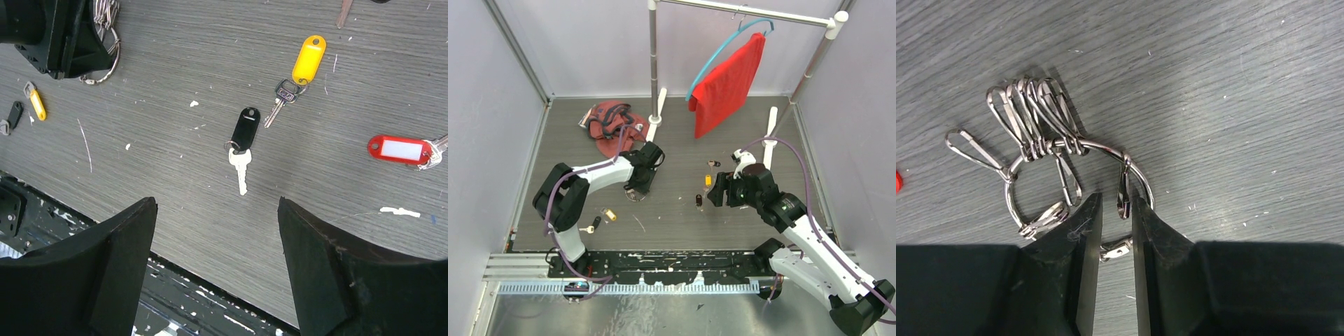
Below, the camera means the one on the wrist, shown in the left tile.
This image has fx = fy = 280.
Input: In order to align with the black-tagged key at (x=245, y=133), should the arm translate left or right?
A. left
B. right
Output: B
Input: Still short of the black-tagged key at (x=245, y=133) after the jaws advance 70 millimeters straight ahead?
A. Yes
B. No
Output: A
